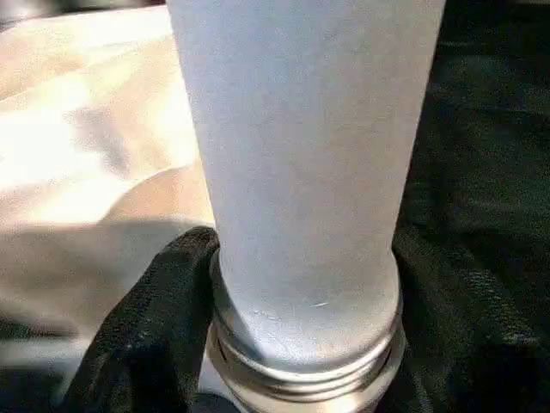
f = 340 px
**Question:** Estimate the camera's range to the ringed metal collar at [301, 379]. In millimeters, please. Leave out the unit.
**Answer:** 77

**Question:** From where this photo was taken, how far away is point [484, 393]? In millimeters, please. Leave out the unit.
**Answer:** 61

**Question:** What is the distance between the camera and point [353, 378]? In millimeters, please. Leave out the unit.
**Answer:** 80

